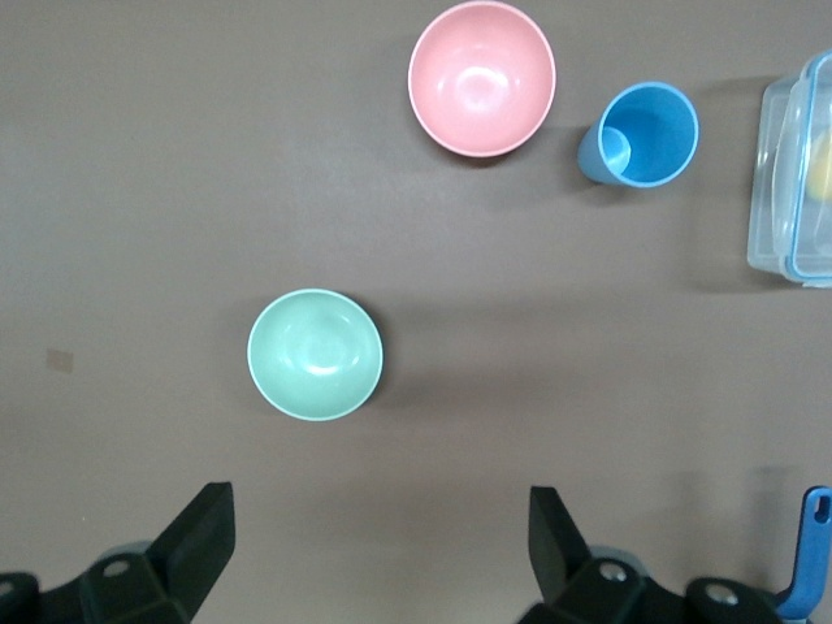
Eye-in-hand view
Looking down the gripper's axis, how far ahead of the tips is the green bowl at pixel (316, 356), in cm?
38.7 centimetres
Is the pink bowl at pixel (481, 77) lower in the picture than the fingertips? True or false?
False
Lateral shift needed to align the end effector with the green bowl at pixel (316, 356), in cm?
Left 9.8 centimetres
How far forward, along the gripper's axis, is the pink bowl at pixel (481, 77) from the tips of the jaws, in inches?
14.2 inches
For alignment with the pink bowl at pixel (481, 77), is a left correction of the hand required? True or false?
False
